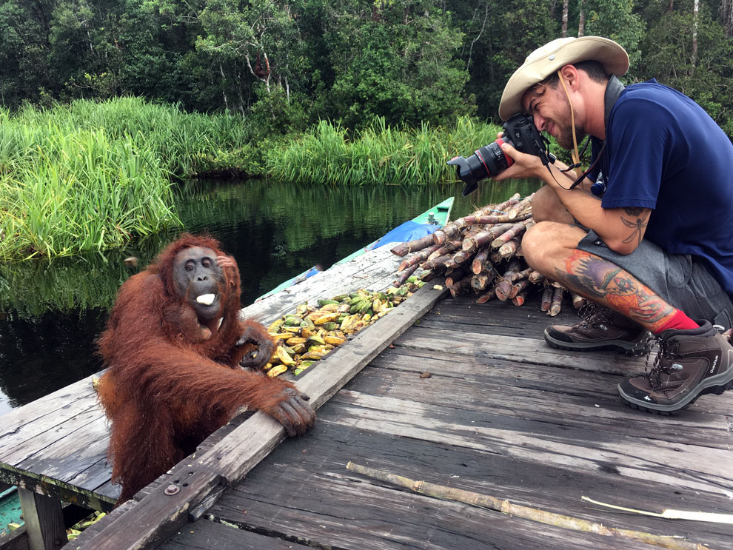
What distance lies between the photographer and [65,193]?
325 inches

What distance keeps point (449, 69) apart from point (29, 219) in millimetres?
15986

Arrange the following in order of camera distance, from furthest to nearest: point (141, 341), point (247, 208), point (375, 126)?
point (375, 126)
point (247, 208)
point (141, 341)

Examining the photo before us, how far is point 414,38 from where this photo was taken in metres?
19.6

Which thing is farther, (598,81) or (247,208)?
(247,208)

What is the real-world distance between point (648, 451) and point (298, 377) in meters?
1.39

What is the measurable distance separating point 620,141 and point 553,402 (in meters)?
1.04

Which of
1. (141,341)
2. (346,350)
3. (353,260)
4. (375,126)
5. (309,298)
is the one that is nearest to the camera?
(141,341)

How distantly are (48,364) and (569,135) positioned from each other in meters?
5.51

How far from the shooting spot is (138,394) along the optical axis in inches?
84.1

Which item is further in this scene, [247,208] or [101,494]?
[247,208]

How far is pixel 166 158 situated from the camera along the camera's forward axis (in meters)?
17.0

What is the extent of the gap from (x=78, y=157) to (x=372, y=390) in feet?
27.3

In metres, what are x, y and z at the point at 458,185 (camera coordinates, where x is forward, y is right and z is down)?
(15.43, 2.53, -2.46)

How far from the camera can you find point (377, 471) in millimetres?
1801

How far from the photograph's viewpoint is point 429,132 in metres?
17.6

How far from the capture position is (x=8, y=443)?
104 inches

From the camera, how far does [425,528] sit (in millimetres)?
1529

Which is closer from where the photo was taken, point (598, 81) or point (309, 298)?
point (598, 81)

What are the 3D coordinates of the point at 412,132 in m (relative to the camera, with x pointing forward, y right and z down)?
(18.53, 1.50, -4.71)

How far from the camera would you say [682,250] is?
2.29 meters

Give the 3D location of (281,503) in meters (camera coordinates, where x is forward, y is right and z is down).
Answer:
(1.67, -0.25, 0.68)

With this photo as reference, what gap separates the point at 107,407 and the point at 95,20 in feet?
99.1
